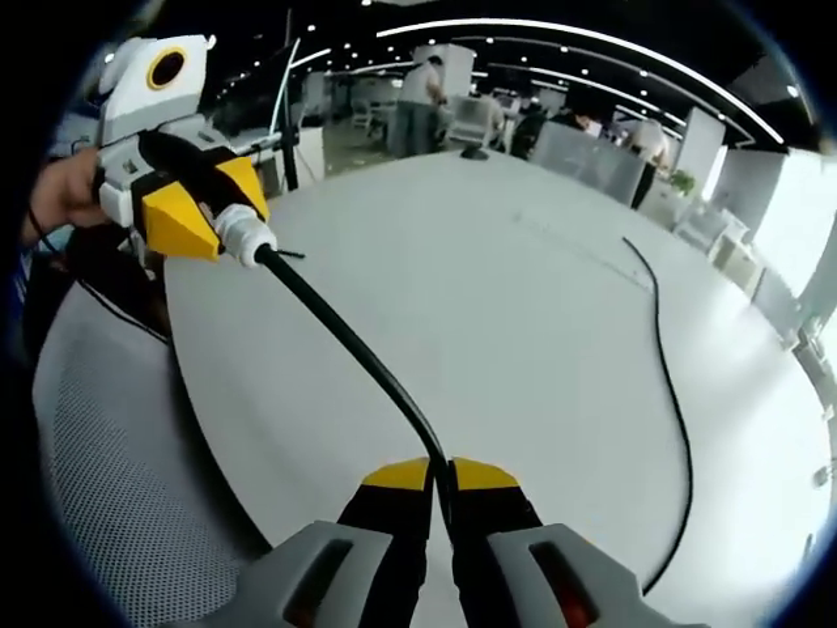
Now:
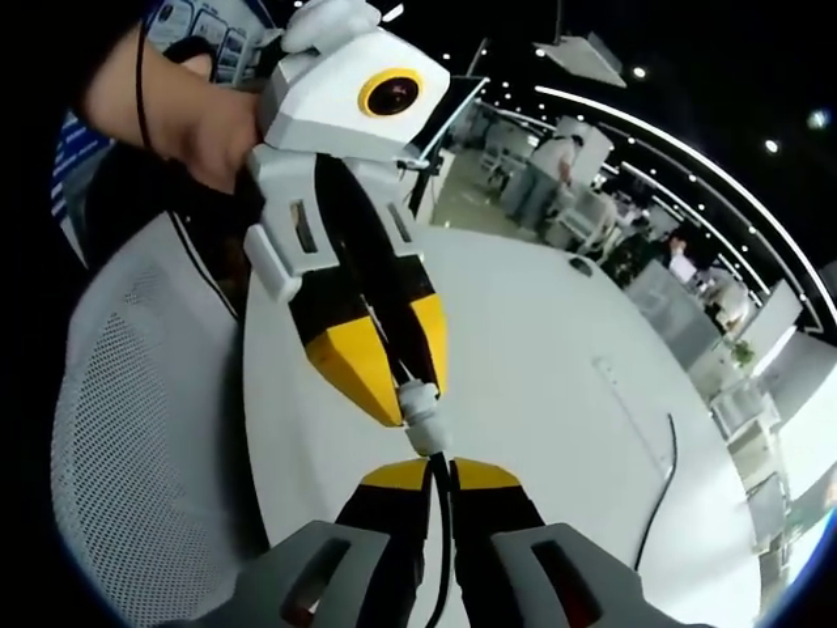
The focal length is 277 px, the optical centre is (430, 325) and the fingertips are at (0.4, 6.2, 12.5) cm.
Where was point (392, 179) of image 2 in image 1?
[198, 120]
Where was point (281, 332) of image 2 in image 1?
[201, 318]
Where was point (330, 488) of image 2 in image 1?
[293, 449]
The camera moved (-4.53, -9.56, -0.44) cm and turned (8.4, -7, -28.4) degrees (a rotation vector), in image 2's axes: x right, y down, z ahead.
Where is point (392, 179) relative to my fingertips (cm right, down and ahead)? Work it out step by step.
Match in image 1: (198, 120)
Lens distortion: too large to triangulate
Depth: about 13.9 cm
Right of the camera: about -2.1 cm
Down from the camera: about -8.2 cm
From the fingertips = (right, down, depth) - fingertips = (-2.1, -8.2, 13.9) - (0.4, 6.2, 12.5) = (-2.5, -14.4, 1.4) cm
Between the fingers? no
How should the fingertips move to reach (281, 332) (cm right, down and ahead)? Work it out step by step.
Match in image 1: (201, 318)
Lens distortion: too large to triangulate
Depth: about 29.9 cm
Right of the camera: about -17.9 cm
Down from the camera: about 0.9 cm
From the fingertips = (right, down, depth) - fingertips = (-17.9, 0.9, 29.9) - (0.4, 6.2, 12.5) = (-18.3, -5.3, 17.4) cm
Between the fingers? no
